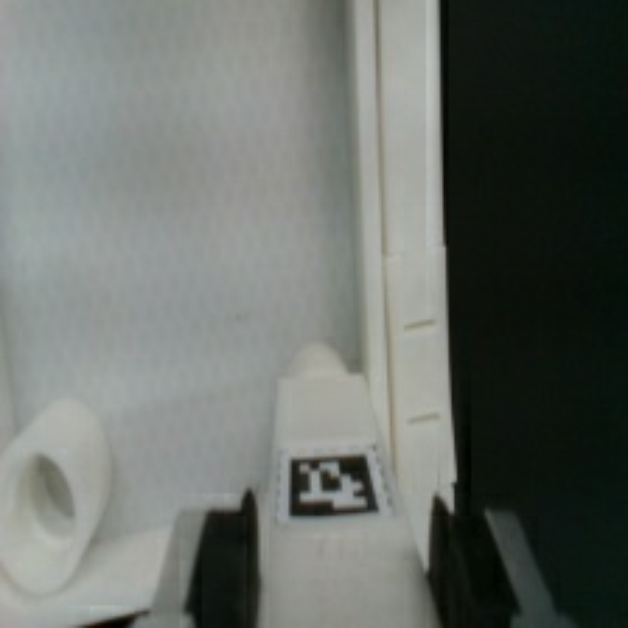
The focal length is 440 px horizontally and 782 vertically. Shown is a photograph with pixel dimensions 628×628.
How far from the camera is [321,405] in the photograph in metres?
0.115

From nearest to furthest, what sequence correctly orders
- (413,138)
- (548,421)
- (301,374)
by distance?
(413,138) < (301,374) < (548,421)

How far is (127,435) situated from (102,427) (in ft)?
0.033

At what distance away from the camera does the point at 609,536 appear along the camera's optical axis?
202mm

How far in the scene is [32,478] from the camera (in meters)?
0.174

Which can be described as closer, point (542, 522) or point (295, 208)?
point (295, 208)

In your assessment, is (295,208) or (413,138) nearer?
(413,138)

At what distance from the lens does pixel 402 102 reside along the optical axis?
0.151 meters

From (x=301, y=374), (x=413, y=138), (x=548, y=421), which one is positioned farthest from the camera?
(x=548, y=421)

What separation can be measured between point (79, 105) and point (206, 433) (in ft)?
0.284

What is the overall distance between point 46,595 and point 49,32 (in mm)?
118

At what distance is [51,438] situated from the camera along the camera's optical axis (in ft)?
0.526

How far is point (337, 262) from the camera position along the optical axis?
181 millimetres

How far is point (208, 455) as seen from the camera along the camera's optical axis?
0.186 meters

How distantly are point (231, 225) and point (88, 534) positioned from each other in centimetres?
8.4

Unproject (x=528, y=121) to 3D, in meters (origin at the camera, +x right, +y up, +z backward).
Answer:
(0.086, 0.043, -0.181)

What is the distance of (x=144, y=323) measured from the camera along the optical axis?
0.588 ft

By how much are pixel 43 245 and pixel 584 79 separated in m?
0.219

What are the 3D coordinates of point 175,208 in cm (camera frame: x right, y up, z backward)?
(-5.7, 2.2, -17.5)

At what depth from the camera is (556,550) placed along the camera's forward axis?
0.201 meters

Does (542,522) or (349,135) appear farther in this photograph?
(542,522)

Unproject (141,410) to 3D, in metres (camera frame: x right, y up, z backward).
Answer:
(-0.073, -0.024, -0.183)

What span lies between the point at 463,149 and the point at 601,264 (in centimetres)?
6.7
